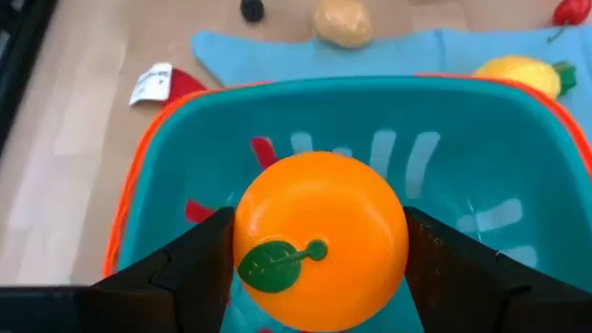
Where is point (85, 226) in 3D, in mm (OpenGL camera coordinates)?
(-171, -49, -271)

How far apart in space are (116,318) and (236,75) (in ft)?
0.950

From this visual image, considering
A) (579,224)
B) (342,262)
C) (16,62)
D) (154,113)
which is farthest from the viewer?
(16,62)

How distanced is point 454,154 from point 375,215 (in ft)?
0.497

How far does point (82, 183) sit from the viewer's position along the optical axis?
0.286m

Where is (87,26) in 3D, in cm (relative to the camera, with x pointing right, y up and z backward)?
(-22.7, 15.3, -36.1)

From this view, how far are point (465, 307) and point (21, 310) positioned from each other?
0.243 feet

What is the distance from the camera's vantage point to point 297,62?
0.309 meters

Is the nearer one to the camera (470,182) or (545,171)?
(545,171)

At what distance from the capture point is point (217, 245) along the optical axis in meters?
0.078

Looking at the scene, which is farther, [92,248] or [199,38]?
[199,38]

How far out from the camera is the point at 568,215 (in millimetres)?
156

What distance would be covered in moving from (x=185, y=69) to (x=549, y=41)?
31.9 cm

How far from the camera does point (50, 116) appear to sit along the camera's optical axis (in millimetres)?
318

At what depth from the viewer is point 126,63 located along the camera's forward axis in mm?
334

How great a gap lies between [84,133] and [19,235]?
9.9 cm

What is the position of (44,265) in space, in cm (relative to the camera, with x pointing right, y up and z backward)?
(-19.8, -7.8, -26.1)

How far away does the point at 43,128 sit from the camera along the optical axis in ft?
1.029

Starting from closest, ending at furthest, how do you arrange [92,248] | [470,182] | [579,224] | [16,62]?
[579,224] → [470,182] → [92,248] → [16,62]

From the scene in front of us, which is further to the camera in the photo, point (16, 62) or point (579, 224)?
point (16, 62)

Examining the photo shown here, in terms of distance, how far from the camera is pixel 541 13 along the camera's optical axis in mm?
302

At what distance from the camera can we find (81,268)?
257mm

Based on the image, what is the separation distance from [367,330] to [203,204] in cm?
13.6
